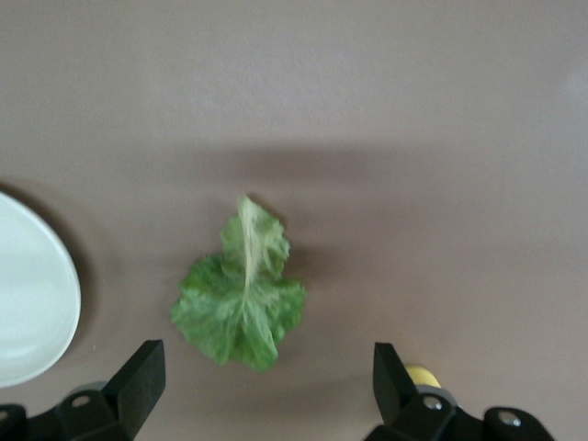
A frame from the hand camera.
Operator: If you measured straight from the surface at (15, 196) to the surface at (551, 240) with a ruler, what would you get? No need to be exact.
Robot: 0.49 m
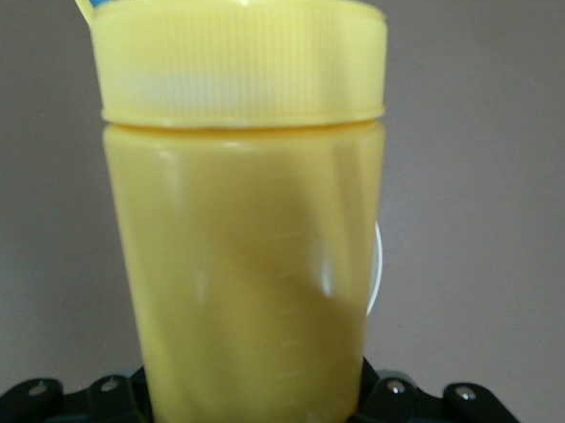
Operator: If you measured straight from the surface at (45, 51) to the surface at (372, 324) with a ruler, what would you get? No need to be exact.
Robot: 0.37 m
